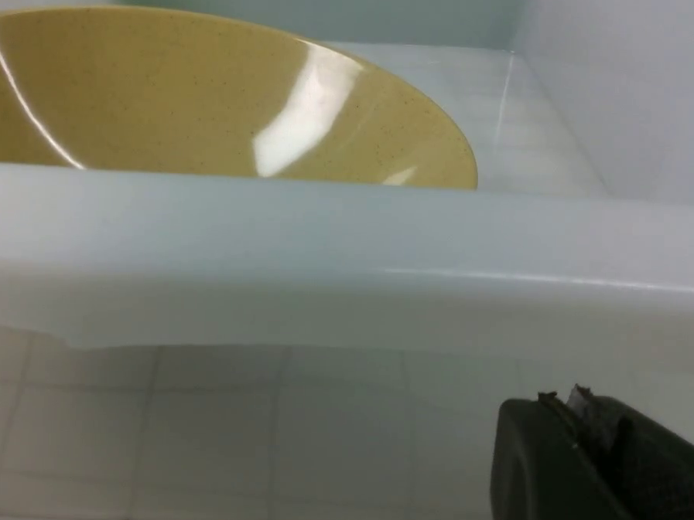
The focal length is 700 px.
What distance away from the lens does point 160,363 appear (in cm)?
16.0

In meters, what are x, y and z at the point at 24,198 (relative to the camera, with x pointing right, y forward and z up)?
(-0.058, 0.122, 0.011)

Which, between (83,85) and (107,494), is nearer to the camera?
(107,494)

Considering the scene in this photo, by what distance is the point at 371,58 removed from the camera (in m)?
0.57

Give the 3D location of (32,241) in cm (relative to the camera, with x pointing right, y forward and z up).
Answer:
(-5.3, 11.5, 0.3)

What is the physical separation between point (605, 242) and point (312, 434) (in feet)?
0.31

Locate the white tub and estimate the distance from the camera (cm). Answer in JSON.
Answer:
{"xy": [292, 250], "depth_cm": 11.8}

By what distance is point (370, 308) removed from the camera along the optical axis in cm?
12.0

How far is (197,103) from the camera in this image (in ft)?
1.13

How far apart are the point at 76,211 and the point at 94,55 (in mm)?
230

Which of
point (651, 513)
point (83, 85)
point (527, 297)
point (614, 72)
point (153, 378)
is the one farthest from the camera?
point (614, 72)

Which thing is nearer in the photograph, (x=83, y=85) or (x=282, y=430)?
(x=282, y=430)

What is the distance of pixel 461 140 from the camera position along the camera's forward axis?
0.28 m

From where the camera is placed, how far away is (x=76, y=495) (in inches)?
8.42

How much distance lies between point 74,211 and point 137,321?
0.02 metres

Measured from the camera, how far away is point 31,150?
0.979 feet

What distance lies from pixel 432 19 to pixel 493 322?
51.5 cm

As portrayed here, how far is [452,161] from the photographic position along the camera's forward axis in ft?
0.92
